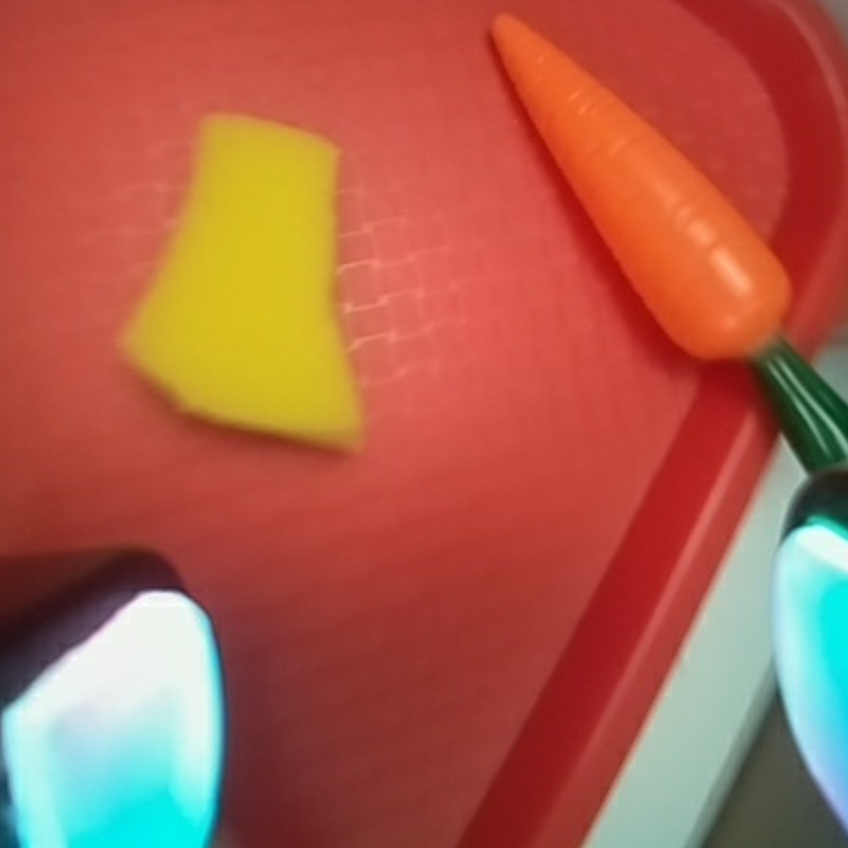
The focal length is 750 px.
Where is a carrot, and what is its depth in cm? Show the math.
Location: (695, 260)
Opposite edges: (525, 25), (759, 348)
Size in pixels = √((759 − 525)² + (348 − 25)²) = 399 px
Actual size ≈ 9.6 cm
Depth = focal length × actual size ÷ size in pixels = 750 × 9.6 ÷ 399 = 18.0 cm
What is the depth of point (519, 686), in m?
0.170
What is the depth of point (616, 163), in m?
0.173
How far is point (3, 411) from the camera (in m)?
0.148
